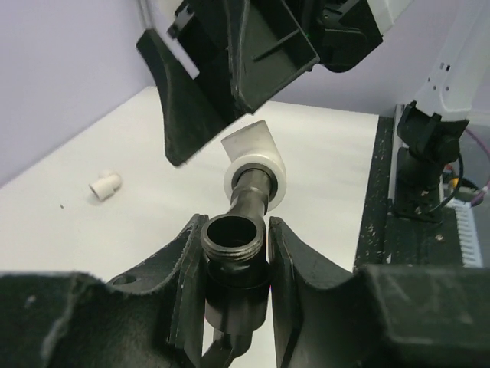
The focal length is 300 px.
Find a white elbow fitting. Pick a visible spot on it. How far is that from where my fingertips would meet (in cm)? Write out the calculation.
Where the fingertips would meet: at (238, 222), depth: about 14.9 cm
White elbow fitting: at (250, 149), depth: about 18.3 cm
Ahead = object depth - fingertip depth = 18.3 - 14.9 = 3.4 cm
Right of the fingertips: about 0.6 cm
Down from the fingertips: about -4.0 cm
Straight-line distance = sqrt(ahead^2 + right^2 + down^2) = sqrt(3.4^2 + 0.6^2 + (-4.0)^2) = 5.3 cm
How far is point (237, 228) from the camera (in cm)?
11.8
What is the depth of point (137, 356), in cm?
2.8
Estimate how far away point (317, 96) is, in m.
0.825
